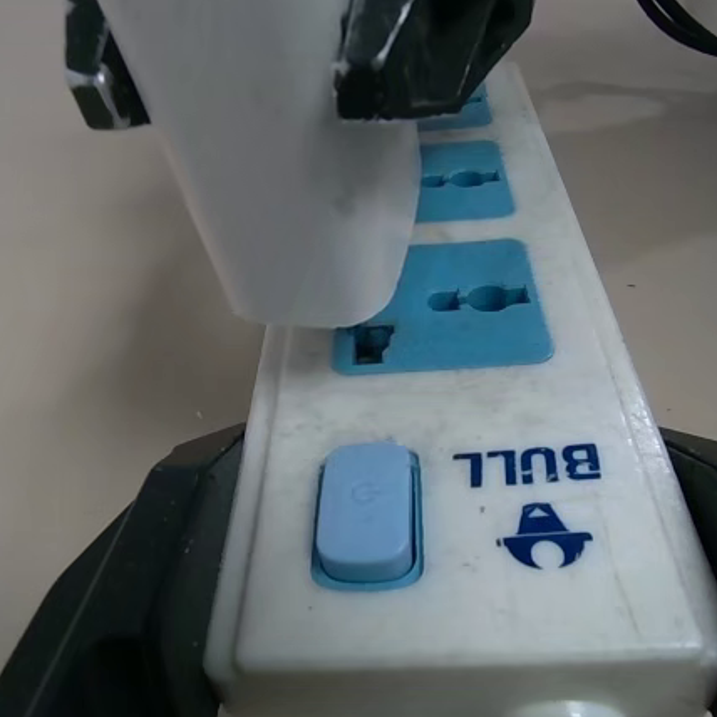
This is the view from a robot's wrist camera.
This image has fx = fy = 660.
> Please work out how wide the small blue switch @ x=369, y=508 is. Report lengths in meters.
Probably around 0.011 meters.
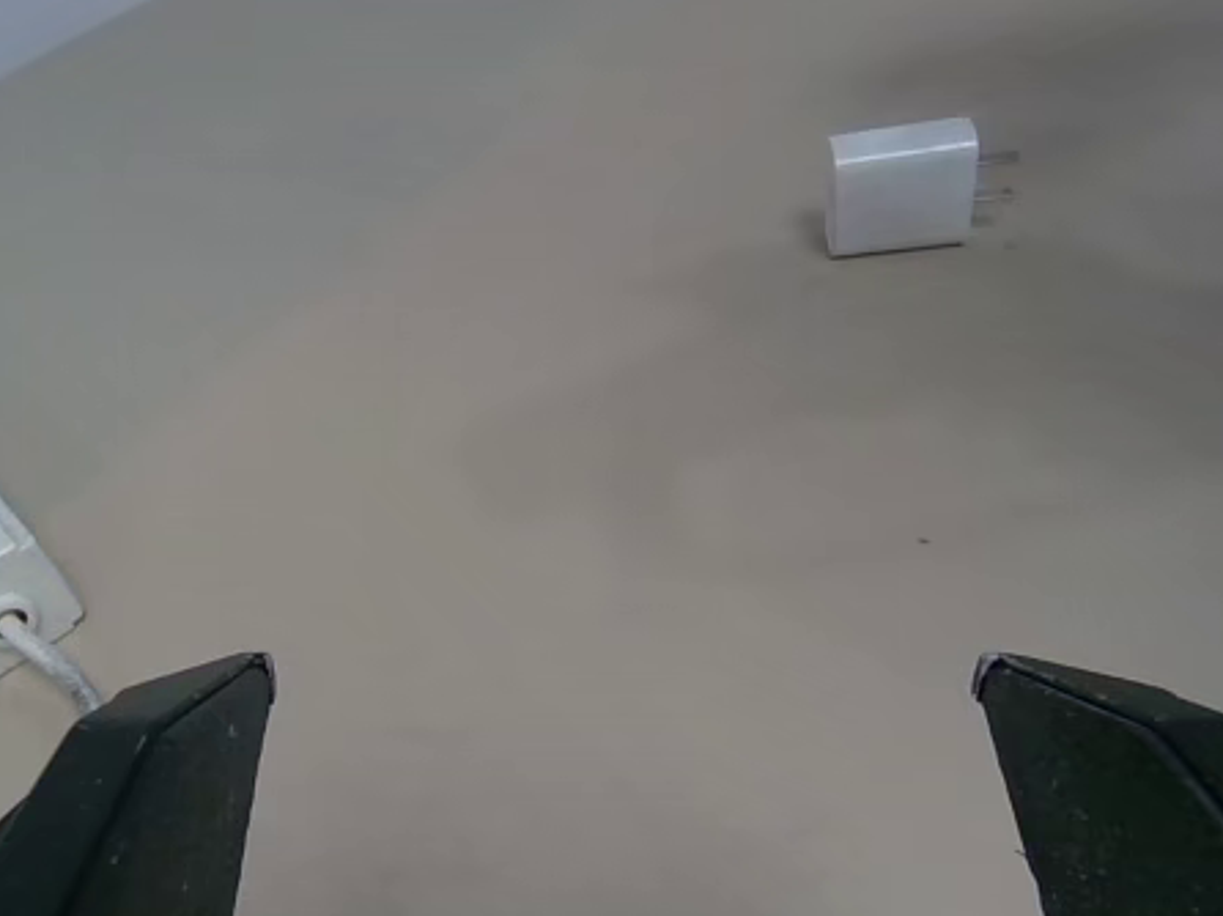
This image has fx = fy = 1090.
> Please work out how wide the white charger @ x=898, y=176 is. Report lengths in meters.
Probably around 0.044 meters.
